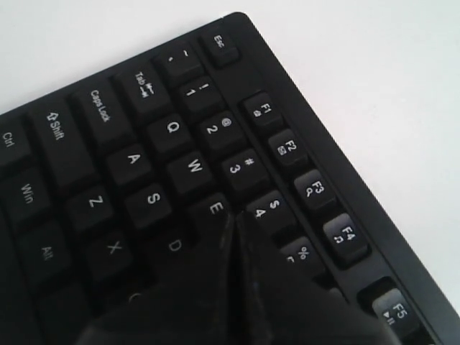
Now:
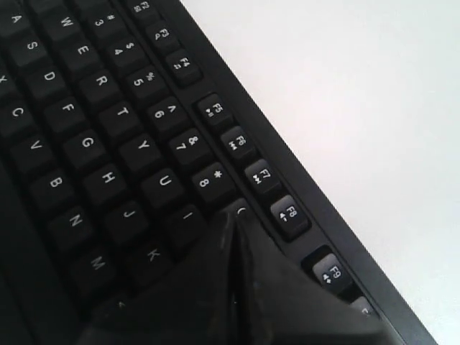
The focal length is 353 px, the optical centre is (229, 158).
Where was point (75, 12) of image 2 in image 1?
[204, 151]
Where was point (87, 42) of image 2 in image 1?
[220, 196]
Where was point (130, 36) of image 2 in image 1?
[273, 187]
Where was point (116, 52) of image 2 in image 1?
[258, 212]
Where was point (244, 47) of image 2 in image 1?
[401, 185]
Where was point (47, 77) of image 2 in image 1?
[171, 246]
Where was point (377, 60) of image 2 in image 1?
out of view
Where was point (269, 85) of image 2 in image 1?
[438, 243]
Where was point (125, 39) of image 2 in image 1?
[268, 193]
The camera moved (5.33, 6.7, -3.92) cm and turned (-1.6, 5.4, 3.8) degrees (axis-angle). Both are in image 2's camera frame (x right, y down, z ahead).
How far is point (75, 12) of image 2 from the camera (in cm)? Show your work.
Same point in image 1: (204, 151)
Lens distortion: small
With the camera's turn undone = (204, 151) rotated by (1.6, -5.4, -3.8) degrees = (169, 144)
Parallax in y = 144 - 12 = 132 px
Pixels from centre = 144 - 158 = -14 px
Depth = (focal length * move down - pixels from centre * move ahead) / parallax = (353 * 6.7 - (-14) * (-3.92)) / 132 = (2365.1 - 54.88) / 132 = 2310.22 / 132 = 17.5 cm
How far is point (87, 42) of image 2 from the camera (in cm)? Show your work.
Same point in image 1: (220, 196)
Lens distortion: small
With the camera's turn undone = (220, 196) rotated by (1.6, -5.4, -3.8) degrees = (189, 188)
Parallax in y = 188 - 42 = 146 px
Pixels from centre = 188 - 158 = 30 px
Depth = (focal length * move down - pixels from centre * move ahead) / parallax = (353 * 6.7 - 30 * (-3.92)) / 146 = (2365.1 - (-117.6)) / 146 = 2482.7 / 146 = 17.0 cm
